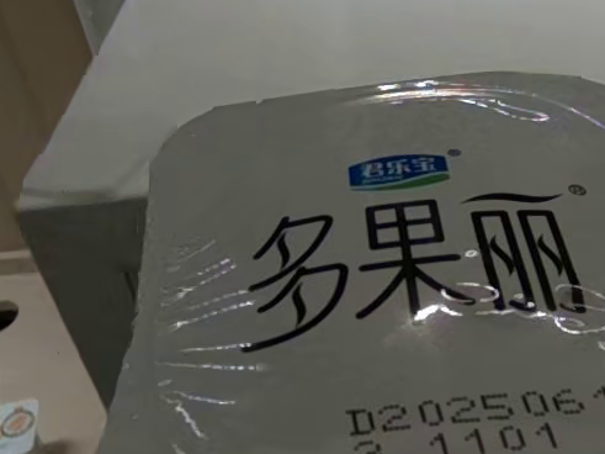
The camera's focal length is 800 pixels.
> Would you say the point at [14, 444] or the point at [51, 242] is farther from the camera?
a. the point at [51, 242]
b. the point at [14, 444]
b
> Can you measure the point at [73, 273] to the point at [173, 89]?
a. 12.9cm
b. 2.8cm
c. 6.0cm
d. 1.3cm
c
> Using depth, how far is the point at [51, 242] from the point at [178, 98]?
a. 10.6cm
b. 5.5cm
b
